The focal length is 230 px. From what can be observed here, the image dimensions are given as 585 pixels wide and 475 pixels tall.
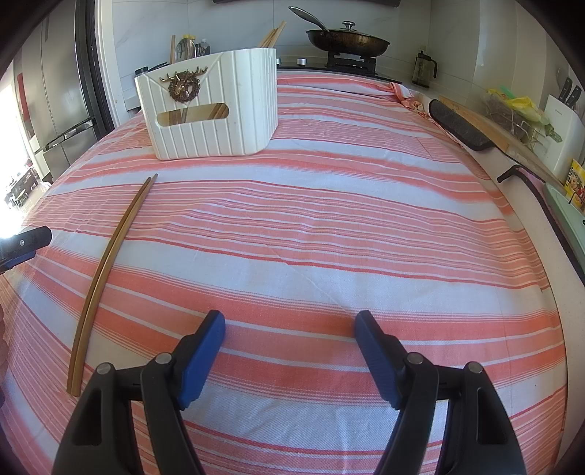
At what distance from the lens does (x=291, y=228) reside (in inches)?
6.43

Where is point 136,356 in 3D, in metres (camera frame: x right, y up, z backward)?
(-0.090, -0.062, -0.100)

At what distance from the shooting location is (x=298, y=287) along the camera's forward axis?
0.13 metres

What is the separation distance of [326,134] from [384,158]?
0.09m

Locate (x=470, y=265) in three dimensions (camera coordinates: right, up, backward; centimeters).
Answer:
(14.8, -1.0, -13.9)

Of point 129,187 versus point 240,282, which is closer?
point 240,282

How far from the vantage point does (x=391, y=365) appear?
69 mm

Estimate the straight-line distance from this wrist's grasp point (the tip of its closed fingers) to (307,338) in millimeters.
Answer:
20

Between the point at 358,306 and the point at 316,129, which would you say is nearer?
the point at 358,306

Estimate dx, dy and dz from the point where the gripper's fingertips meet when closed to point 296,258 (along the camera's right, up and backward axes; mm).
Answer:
(4, 33, -18)

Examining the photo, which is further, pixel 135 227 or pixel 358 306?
pixel 135 227

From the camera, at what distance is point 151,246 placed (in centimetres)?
15.2

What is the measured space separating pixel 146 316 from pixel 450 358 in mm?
190

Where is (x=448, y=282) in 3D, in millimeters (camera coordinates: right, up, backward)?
(116, -22, -131)

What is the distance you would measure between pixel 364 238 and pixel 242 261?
88mm

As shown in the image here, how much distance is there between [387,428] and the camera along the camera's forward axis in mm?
79

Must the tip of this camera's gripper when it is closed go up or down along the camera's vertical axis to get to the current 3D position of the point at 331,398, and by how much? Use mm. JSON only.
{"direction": "down", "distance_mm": 35}

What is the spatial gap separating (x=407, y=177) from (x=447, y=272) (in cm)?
12.2

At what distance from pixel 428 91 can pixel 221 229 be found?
1096 millimetres

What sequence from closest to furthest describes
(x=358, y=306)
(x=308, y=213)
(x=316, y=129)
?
(x=358, y=306)
(x=308, y=213)
(x=316, y=129)

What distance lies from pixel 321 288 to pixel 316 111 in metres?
0.35

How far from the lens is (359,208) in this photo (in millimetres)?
179

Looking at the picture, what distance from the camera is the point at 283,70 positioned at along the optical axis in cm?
53.3

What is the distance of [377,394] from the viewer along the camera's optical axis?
0.09 metres

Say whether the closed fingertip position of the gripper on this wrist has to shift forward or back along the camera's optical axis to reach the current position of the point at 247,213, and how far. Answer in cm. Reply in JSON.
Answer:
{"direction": "forward", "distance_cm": 4.4}

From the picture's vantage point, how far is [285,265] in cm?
14.4

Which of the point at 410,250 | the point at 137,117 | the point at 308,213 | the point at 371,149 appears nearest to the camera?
the point at 410,250
